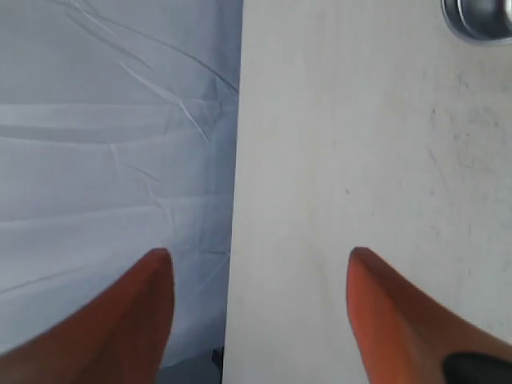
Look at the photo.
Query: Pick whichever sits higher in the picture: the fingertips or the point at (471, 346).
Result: the fingertips
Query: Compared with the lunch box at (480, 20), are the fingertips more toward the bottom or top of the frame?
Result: bottom
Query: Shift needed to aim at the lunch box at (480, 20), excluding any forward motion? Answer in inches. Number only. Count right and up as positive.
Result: [+5.6, +2.9]
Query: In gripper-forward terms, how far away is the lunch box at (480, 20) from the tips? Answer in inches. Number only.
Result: 6.8
